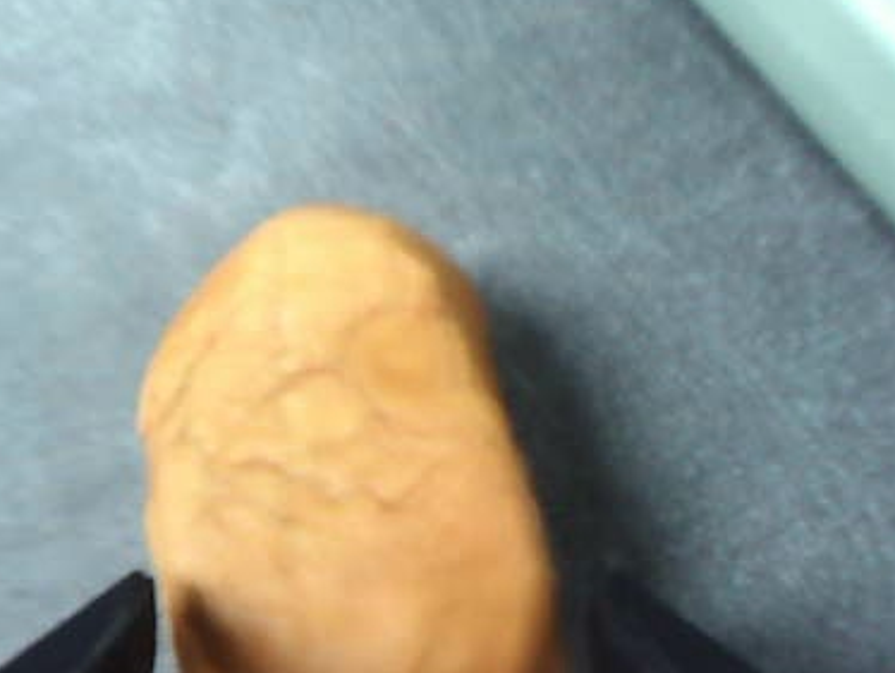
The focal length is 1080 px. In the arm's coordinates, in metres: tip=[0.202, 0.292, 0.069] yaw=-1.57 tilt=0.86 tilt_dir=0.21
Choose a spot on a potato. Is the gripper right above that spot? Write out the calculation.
Potato: at (345, 542)
Where the gripper would land: (372, 605)
Gap right in the image ≈ 0.002 m
Gap up in the image ≈ 0.002 m
Image right, in the arm's axes = (cos(yaw), sin(yaw)) = (cos(-1.57), sin(-1.57)) = (0.001, -1.000)
Image up, in the arm's axes = (-sin(yaw), cos(yaw)) = (1.000, 0.001)
Move = gap right × image right + gap up × image up = 0.002 × (0.001, -1.000) + 0.002 × (1.000, 0.001) = (0.002, -0.002) m
New position = tip + move = (0.202, 0.292) + (0.002, -0.002) = (0.204, 0.290) m
Distance to move = √(0.002² + (-0.002)²) = 0.003 m
Lined up (within 0.02 m)? 0.003 < 0.02, so yes
